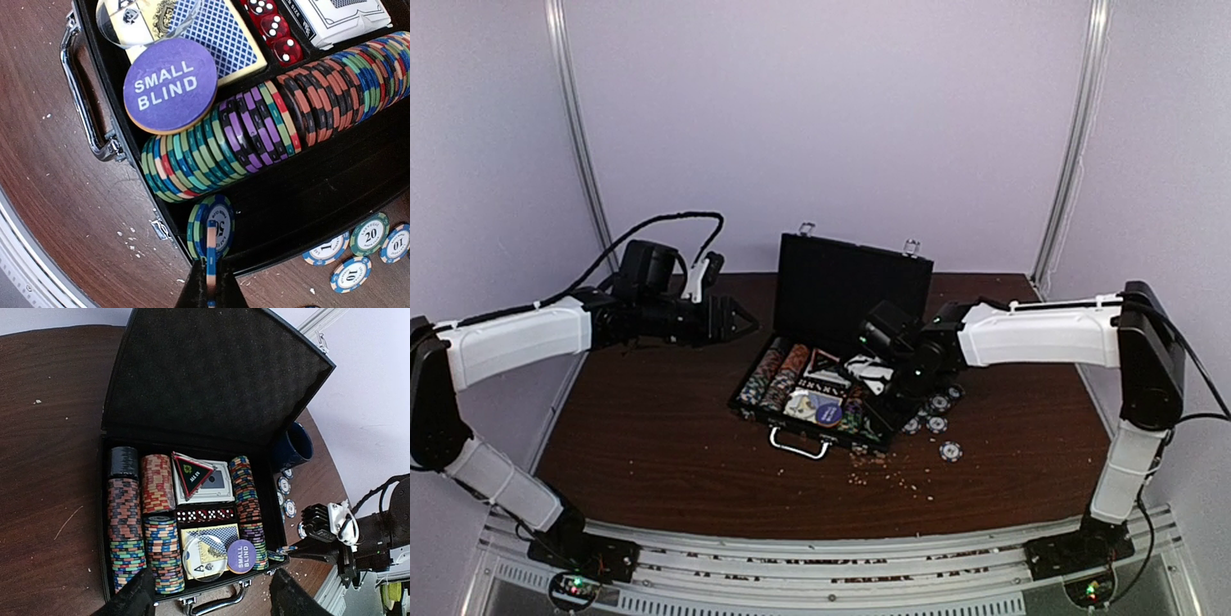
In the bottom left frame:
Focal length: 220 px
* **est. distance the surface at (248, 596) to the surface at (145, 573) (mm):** 289
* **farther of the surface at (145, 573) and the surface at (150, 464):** surface at (150, 464)
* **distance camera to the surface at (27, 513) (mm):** 184
